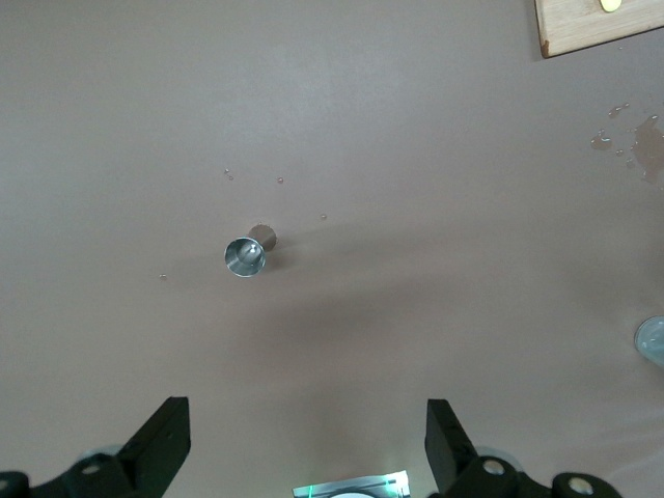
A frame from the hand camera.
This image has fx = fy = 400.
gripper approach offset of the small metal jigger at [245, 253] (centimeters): 32.1
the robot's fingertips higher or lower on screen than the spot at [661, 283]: lower
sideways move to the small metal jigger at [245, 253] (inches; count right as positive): -3.9
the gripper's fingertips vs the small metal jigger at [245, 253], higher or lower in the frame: lower
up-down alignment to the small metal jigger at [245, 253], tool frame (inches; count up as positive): 1.3
